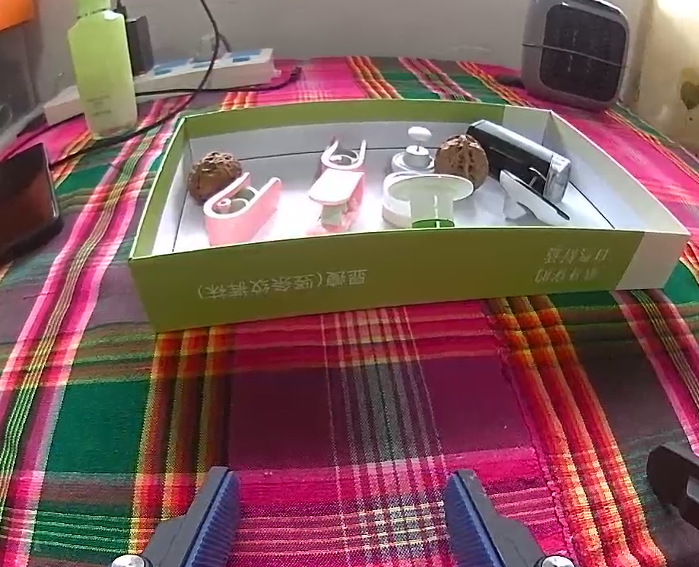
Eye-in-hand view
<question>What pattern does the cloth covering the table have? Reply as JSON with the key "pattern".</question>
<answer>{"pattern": "plaid"}</answer>
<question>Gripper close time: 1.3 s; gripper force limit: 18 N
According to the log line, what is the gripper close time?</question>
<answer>1.3 s</answer>
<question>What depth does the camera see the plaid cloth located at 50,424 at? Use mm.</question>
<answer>129</answer>
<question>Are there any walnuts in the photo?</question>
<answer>Yes, there are</answer>
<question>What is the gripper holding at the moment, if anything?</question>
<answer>Nothing</answer>
